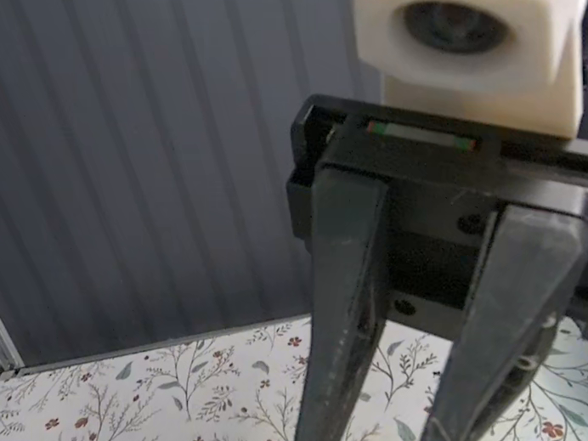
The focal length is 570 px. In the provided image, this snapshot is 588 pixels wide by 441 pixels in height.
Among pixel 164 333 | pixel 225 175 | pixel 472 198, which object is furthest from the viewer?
pixel 164 333

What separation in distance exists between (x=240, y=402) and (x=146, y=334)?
25.1 cm

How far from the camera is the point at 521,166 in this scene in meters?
0.161

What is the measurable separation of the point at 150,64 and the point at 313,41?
18.1 cm

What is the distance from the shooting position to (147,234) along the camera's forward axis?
724mm

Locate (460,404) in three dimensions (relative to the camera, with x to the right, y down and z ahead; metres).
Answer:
(0.038, 0.040, 0.135)

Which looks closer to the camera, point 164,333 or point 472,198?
point 472,198

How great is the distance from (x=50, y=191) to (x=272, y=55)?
31.9 cm

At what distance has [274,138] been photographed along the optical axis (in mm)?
675

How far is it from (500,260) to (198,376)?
543 millimetres

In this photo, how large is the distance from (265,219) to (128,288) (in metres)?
0.211

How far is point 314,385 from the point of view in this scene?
14.3 centimetres

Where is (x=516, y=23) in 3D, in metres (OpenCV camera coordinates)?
(0.035, -0.029, 0.098)

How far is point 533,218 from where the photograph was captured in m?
0.144

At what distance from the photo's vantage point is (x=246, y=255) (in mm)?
737

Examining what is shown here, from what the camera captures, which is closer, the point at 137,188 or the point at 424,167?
the point at 424,167

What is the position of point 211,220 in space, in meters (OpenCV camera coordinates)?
(-0.107, 0.002, 0.717)

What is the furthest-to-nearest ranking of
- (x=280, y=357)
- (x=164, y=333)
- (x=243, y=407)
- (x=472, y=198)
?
(x=164, y=333) > (x=280, y=357) > (x=243, y=407) > (x=472, y=198)

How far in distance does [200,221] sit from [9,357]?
1.174ft

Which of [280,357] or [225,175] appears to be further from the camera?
[225,175]

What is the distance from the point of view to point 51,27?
622 mm

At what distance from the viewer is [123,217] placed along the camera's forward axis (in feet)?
2.345

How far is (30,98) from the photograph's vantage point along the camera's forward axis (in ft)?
2.139
